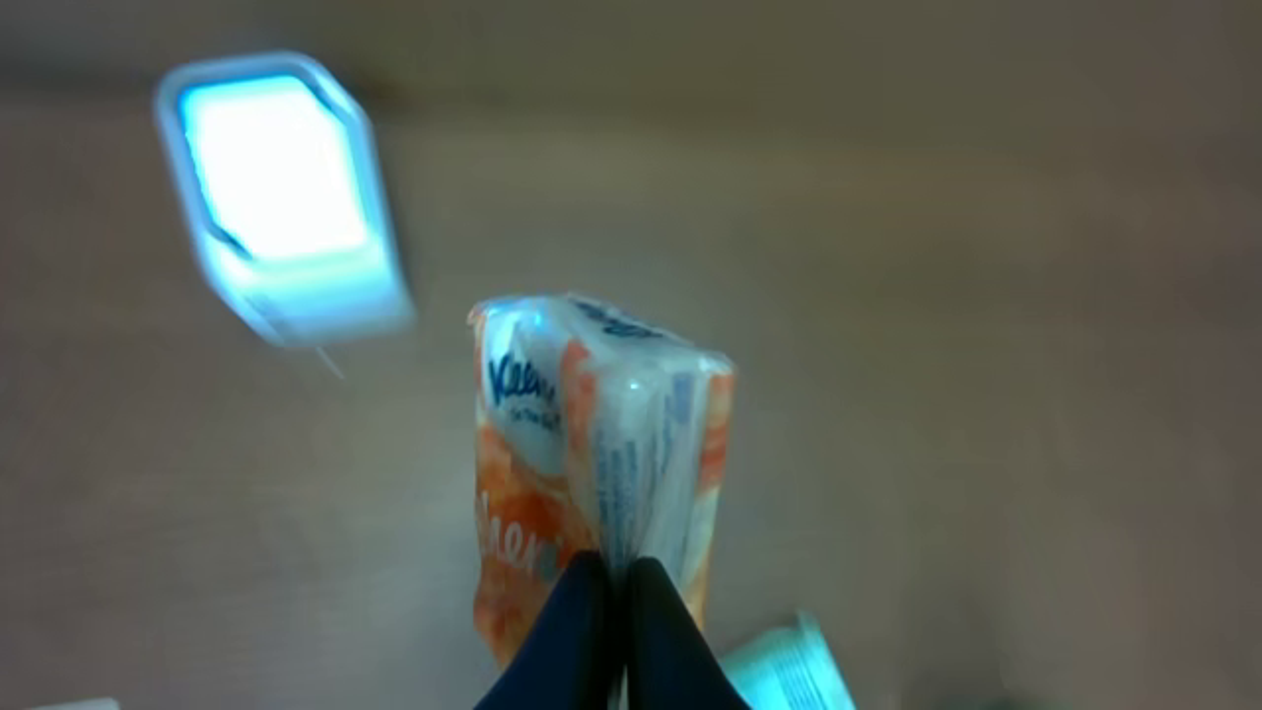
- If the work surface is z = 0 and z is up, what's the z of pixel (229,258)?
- Approx. 0.065 m
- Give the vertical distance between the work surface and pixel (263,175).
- Approx. 0.078 m
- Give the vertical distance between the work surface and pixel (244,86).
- Approx. 0.092 m
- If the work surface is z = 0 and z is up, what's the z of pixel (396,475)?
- Approx. 0.000 m
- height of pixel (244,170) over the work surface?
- Approx. 0.079 m
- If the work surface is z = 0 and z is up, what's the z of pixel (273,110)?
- Approx. 0.088 m
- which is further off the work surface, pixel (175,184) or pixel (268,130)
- Pixel (268,130)
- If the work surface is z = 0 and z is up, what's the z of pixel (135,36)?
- Approx. 0.024 m
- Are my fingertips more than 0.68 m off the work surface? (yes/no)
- No
